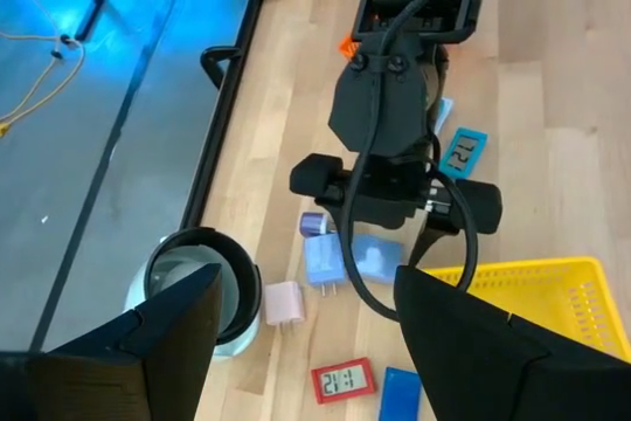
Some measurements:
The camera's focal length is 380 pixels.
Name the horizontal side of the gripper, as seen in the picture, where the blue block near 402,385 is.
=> right
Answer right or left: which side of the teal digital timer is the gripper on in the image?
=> left
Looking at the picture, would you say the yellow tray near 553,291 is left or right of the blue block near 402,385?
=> right
